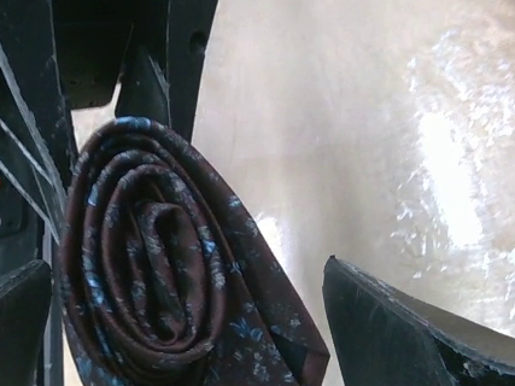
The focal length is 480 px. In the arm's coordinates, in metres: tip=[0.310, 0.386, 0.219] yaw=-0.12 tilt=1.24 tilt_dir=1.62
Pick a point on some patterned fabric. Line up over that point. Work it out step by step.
Patterned fabric: pixel (183, 309)
Where the gripper would land: (184, 268)
Offset right in the image ≈ -0.001 m
Offset up in the image ≈ -0.012 m
Image right, in the arm's axes = (cos(yaw), sin(yaw)) = (cos(-0.12), sin(-0.12)) = (0.993, -0.120)
Image up, in the arm's axes = (-sin(yaw), cos(yaw)) = (0.120, 0.993)
Move = offset right × image right + offset up × image up = -0.001 × (0.993, -0.120) + (-0.012) × (0.120, 0.993) = (-0.002, -0.012) m
New position = tip + move = (0.310, 0.386) + (-0.002, -0.012) = (0.308, 0.374) m
Distance to move = √((-0.002)² + (-0.012)²) = 0.012 m
Already lined up (within 0.02 m)? 0.012 < 0.02, so yes
